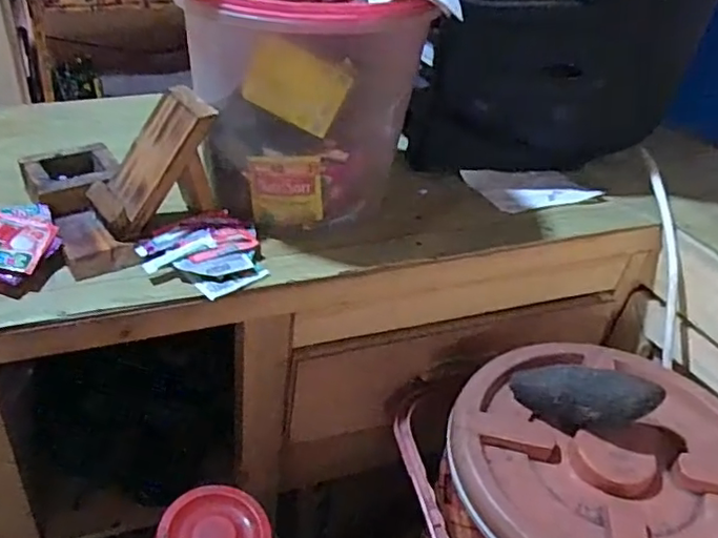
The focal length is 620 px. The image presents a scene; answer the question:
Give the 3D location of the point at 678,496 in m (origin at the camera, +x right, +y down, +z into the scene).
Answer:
(0.269, 0.195, 0.578)

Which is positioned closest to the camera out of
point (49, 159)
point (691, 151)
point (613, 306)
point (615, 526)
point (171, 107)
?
point (615, 526)

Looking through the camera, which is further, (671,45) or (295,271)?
(671,45)

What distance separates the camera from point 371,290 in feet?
2.110

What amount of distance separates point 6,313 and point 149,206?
168mm

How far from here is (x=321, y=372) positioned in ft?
2.231

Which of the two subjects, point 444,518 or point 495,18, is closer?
point 444,518

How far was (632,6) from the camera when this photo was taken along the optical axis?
2.266 ft

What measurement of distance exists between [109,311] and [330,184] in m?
0.256

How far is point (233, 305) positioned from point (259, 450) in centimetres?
22.5

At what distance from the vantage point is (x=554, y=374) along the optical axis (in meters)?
0.591

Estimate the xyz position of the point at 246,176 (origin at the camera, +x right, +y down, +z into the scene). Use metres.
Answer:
(-0.116, -0.096, 0.622)

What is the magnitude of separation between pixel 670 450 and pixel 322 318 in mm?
333

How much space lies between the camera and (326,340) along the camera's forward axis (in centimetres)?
65.9

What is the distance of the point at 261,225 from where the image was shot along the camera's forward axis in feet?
2.132

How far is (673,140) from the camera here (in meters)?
0.921

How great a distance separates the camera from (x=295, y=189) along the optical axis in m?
0.617

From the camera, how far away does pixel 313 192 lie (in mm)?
622

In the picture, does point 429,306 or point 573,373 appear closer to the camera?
point 573,373

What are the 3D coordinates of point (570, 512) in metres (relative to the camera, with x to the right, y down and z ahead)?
(0.174, 0.206, 0.554)

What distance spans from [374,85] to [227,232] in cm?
20.2

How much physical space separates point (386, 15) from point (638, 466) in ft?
1.456

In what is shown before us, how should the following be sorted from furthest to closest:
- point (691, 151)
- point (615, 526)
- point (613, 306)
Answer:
point (691, 151) → point (613, 306) → point (615, 526)
